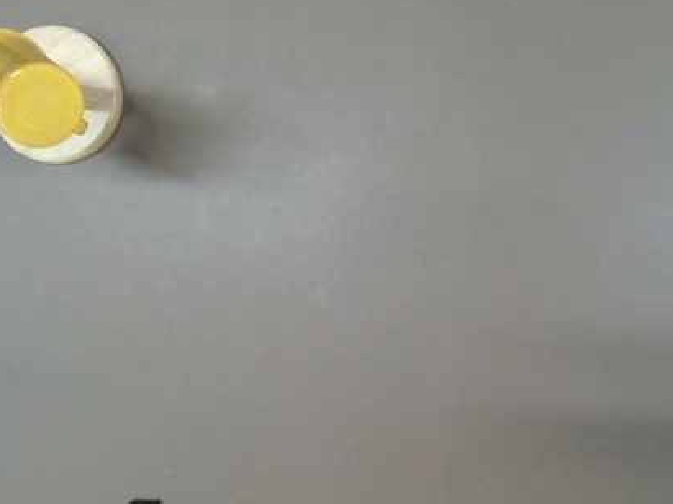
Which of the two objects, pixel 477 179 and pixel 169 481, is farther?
pixel 169 481

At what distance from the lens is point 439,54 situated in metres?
0.609

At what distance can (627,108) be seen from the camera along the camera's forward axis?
583mm

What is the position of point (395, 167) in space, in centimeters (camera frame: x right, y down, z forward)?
(5.7, -8.0, 61.5)

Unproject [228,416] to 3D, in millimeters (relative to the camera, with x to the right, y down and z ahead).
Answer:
(-108, 165, 636)

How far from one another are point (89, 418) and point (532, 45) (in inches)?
22.52

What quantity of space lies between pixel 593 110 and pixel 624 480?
356 millimetres

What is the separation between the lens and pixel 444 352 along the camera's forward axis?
605mm

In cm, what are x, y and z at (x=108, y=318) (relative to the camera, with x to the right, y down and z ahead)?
(-22.8, 6.8, 65.6)

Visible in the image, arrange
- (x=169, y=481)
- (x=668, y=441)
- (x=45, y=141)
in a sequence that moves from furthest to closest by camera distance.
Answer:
(x=169, y=481)
(x=668, y=441)
(x=45, y=141)

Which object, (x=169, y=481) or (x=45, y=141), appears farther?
(x=169, y=481)

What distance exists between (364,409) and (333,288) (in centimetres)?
12.3

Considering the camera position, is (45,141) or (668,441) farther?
(668,441)

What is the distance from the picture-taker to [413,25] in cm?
61.4

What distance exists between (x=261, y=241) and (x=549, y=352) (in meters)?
0.300

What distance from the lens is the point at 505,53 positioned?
600mm

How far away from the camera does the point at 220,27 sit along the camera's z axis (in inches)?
25.24

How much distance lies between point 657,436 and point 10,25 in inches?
29.55

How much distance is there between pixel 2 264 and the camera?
672 millimetres

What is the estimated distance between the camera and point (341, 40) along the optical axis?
0.624 meters

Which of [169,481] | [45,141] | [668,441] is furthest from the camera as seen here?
[169,481]

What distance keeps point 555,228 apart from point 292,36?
31.2 centimetres

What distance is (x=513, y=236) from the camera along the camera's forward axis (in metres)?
0.597
